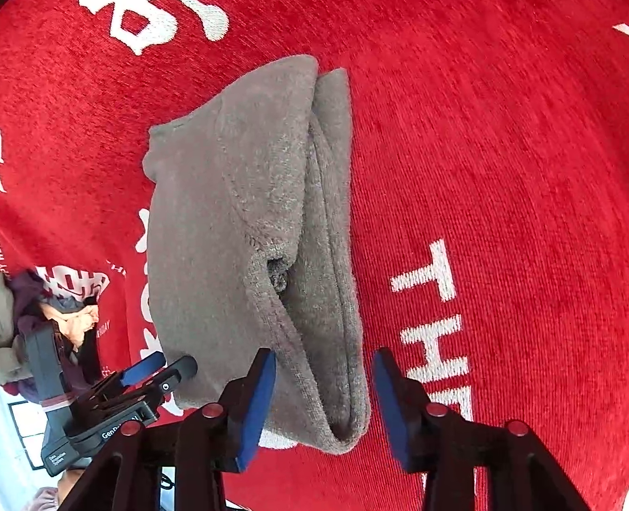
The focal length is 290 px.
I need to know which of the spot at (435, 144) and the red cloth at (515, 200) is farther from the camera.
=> The spot at (435, 144).
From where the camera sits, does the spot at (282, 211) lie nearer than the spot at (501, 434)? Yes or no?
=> No.
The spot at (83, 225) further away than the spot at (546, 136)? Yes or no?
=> Yes.
